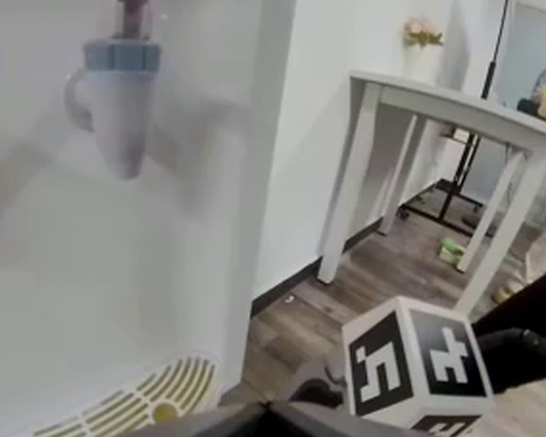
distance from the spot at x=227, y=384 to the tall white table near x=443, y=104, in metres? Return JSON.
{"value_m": 0.809}
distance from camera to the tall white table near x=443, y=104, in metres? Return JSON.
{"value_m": 0.697}
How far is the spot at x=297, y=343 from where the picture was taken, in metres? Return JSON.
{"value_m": 0.814}
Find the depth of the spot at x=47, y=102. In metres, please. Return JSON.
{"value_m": 0.101}
